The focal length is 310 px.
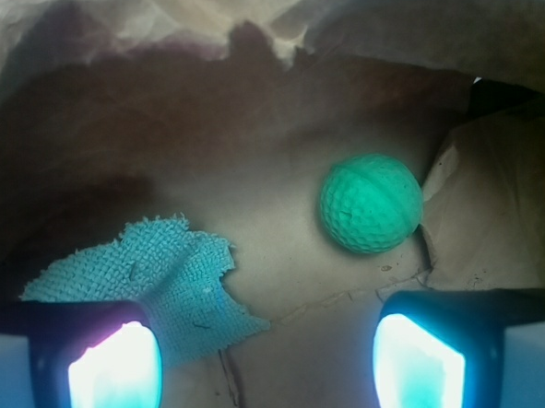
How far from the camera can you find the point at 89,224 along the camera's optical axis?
0.137 metres

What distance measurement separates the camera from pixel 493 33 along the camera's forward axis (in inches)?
2.96

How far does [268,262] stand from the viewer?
0.471 feet

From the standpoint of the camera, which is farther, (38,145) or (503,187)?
(503,187)

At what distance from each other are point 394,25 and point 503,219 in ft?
0.383

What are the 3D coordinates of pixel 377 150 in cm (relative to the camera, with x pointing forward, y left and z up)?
(14.9, -5.1, 2.6)

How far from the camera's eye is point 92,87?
8.0 centimetres

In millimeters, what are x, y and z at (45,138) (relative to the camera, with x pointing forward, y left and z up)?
(86, 69, 20)

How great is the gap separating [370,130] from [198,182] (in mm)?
86

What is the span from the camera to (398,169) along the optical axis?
4.57 inches

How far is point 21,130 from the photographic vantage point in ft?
0.257

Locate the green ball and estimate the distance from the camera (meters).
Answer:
(372, 202), 0.110 meters

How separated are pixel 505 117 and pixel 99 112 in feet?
0.560

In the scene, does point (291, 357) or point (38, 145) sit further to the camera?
point (291, 357)

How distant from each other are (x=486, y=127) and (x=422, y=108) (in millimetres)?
32

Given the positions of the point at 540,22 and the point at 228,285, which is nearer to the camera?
the point at 540,22

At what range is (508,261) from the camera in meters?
0.143

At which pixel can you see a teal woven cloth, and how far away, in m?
[159,284], 0.115 m

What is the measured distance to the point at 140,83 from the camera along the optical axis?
0.087 meters
